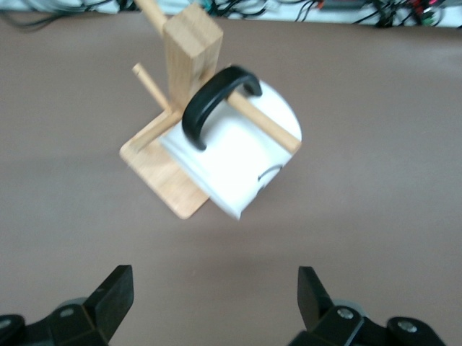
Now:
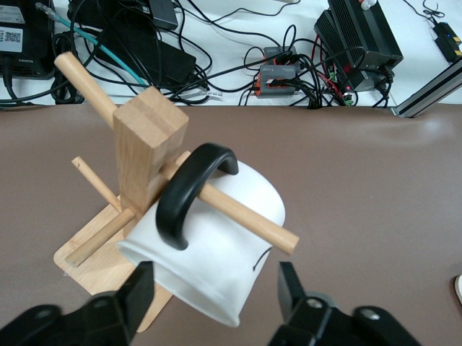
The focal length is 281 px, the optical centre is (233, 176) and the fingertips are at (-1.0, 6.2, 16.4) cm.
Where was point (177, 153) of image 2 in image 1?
[215, 65]
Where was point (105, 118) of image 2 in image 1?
[156, 29]
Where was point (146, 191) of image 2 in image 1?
[189, 96]
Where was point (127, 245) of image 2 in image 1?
[165, 142]
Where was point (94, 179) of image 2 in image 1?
[151, 84]
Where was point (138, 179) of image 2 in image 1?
[183, 85]
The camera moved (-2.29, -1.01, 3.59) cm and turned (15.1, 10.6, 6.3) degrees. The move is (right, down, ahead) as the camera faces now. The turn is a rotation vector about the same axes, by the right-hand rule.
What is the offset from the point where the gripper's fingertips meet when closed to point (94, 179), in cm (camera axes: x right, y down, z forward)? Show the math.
Match in image 1: (151, 84)
Lens distortion: small
Without the rotation = (151, 84) rotated by (-15.1, -10.6, -6.3) degrees = (90, 170)
Disparity in y = 170 - 179 = -9 px, too small to triangulate
Depth: about 35.0 cm
Right of the camera = (x - centre x) * depth / focal length = (94 - 233) * 35.0 / 281 = -17.3 cm
Down from the camera = (y - centre y) * depth / focal length = (179 - 176) * 35.0 / 281 = 0.4 cm
From the fingertips = (right, down, depth) - fingertips = (-17.3, 0.4, 35.0) - (-1.0, 6.2, 16.4) = (-16.3, -5.8, 18.6) cm
Between the fingers? no
